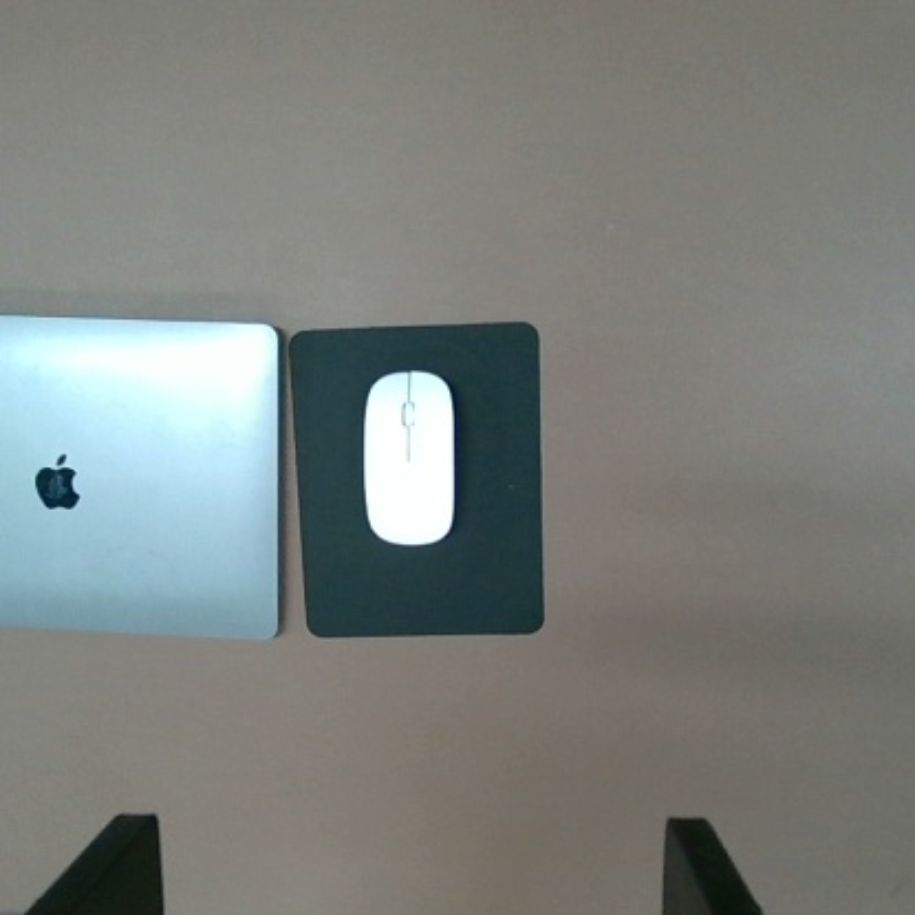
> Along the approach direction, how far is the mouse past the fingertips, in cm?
roughly 40.1 cm
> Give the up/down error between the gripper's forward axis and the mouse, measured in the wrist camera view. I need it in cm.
up 11.6 cm
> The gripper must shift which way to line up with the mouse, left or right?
left
